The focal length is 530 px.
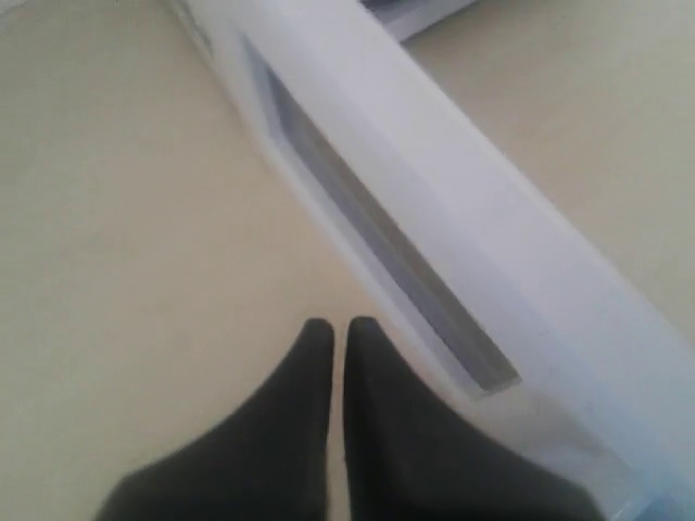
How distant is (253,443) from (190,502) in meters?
0.02

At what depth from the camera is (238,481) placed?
5.6 centimetres

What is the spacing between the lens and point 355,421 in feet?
0.30

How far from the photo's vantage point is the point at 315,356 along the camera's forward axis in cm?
9.7

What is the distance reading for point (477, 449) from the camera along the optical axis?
2.63 inches

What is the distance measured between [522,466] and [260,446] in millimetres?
31

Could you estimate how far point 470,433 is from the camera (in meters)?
0.07

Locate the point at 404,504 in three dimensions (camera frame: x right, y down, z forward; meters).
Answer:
(0.006, 0.026, 0.051)

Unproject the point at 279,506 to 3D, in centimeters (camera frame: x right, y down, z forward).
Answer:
(-0.6, 2.5, 5.1)

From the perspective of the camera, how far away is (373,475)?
0.215ft

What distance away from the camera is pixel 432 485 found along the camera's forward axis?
56mm

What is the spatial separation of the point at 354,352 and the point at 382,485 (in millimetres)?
44

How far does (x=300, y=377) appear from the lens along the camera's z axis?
0.291 ft

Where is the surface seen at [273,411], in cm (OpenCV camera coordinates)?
(-1.0, 2.5, 7.7)

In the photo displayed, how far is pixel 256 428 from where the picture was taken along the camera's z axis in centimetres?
7.2

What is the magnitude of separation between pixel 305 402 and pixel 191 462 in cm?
2.2
